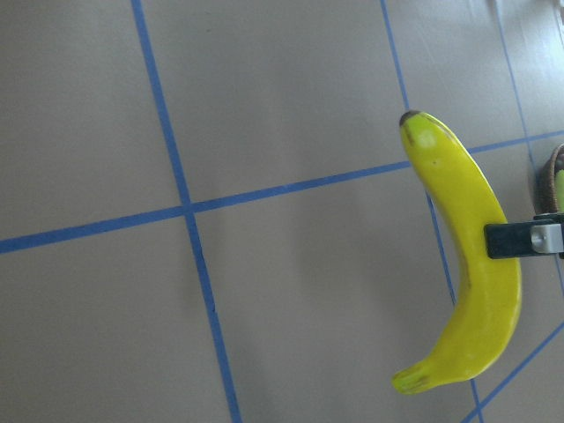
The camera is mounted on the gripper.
pixel (419, 338) or pixel (490, 51) in front	Pixel (419, 338)
straight-line distance pixel (490, 51) to pixel (339, 239)	0.592 meters
range to pixel (142, 12)	0.399 meters
straight-line distance pixel (419, 338) to pixel (79, 158)	0.486 meters
camera-nearest of pixel (535, 95) and pixel (339, 239)	Pixel (339, 239)
pixel (373, 63) compared to pixel (79, 158), nearer	Pixel (79, 158)
pixel (373, 63) / pixel (142, 12) distance	0.338 meters
